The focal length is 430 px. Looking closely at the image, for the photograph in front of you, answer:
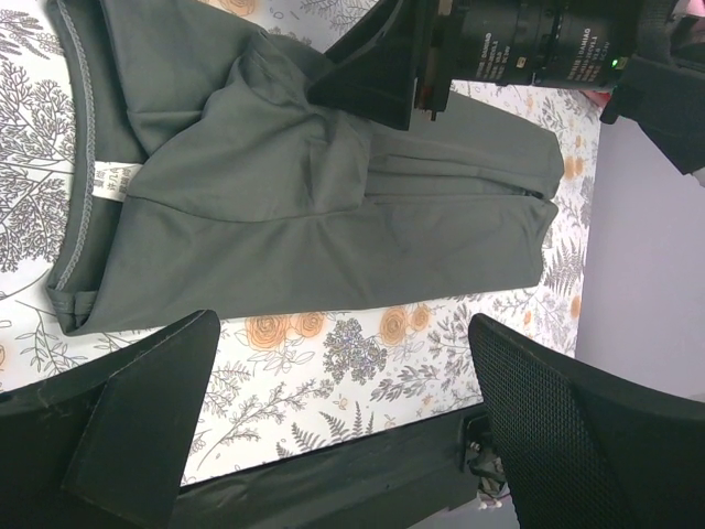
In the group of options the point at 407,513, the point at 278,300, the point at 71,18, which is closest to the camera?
the point at 71,18

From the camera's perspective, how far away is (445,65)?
10.42 inches

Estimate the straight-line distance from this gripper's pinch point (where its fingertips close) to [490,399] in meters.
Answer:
0.054

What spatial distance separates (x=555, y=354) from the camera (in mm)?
102

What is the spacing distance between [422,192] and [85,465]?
0.407 meters

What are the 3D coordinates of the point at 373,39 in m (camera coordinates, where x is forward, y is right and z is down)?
(0.272, 0.019, -0.145)

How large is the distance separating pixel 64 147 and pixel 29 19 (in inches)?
2.57

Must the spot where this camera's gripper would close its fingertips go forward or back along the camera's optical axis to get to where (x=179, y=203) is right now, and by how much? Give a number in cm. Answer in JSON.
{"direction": "forward", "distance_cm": 11.7}

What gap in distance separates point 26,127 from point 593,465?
284 millimetres

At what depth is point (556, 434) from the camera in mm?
86

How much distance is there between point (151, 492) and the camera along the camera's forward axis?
0.100 meters

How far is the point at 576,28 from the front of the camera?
0.246m

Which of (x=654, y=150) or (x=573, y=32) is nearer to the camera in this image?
(x=573, y=32)

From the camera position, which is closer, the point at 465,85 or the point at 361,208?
the point at 361,208

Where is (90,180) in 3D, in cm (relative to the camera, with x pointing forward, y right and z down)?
(24.7, -14.6, -5.1)

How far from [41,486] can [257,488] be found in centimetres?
31.6

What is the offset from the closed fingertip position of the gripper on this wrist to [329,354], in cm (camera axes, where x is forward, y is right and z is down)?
(23.3, -1.1, 5.8)

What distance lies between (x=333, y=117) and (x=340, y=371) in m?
0.219

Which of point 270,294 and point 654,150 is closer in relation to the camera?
point 270,294

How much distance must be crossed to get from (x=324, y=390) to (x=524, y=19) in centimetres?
31.2

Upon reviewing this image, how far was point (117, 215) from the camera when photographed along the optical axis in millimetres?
258

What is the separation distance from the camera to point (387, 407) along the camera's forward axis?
0.439 metres

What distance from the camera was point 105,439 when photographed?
81mm

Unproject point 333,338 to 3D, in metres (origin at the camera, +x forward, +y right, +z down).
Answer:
(0.383, -0.009, 0.062)

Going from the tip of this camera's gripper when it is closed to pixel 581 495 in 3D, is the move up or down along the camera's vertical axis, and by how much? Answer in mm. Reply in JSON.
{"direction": "down", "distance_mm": 23}

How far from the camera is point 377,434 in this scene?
0.434m

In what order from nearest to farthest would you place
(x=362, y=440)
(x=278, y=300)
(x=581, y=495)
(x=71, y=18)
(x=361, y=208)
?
1. (x=581, y=495)
2. (x=71, y=18)
3. (x=278, y=300)
4. (x=361, y=208)
5. (x=362, y=440)
